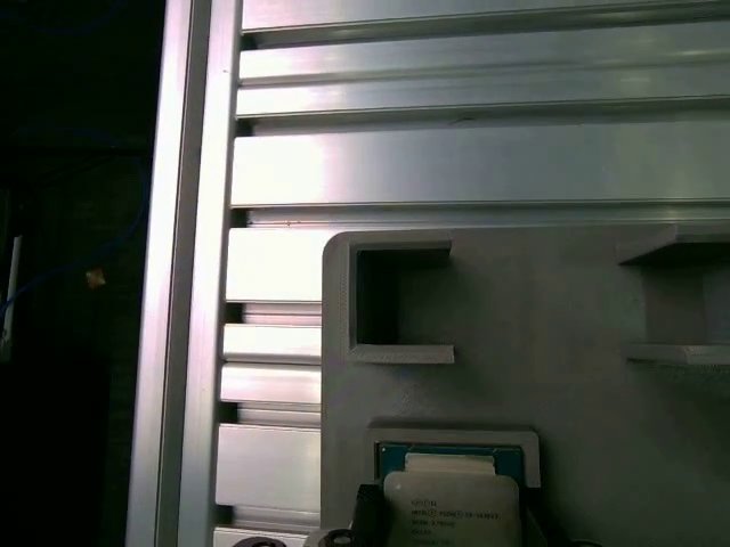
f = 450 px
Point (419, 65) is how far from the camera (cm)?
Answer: Roughly 17.4 cm from the viewpoint.
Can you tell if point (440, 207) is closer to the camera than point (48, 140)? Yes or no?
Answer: Yes
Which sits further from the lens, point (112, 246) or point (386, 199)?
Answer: Point (112, 246) lies farther out.
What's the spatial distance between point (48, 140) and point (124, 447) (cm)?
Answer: It comes to 83.1 cm.
